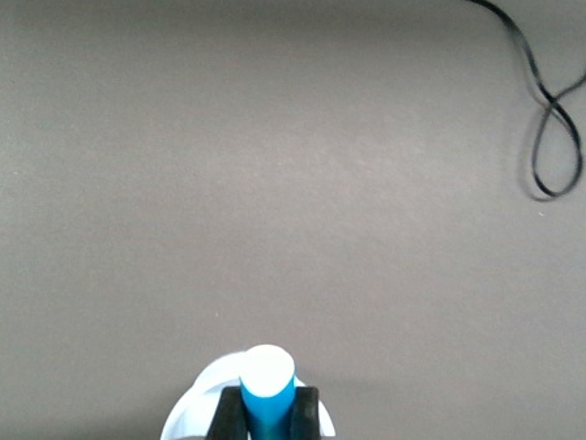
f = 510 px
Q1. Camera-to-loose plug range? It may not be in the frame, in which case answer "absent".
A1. absent

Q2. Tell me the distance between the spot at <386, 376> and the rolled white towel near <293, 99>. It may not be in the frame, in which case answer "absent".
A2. absent

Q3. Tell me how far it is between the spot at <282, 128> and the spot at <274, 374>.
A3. It's about 254 millimeters.

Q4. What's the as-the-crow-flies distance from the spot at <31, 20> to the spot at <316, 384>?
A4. Estimated: 331 millimeters.

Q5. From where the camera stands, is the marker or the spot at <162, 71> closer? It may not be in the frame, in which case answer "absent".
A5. The marker, it seems.

